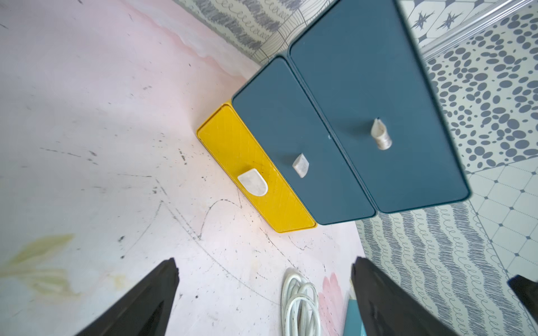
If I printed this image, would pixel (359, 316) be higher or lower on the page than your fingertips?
In the image, pixel (359, 316) appears lower than the fingertips.

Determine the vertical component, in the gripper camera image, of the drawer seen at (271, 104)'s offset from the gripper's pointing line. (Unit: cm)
Shift 5.4 cm up to line up.

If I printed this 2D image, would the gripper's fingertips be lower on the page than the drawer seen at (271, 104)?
Yes.

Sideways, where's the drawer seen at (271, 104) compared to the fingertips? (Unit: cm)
0.6 cm to the right or so.

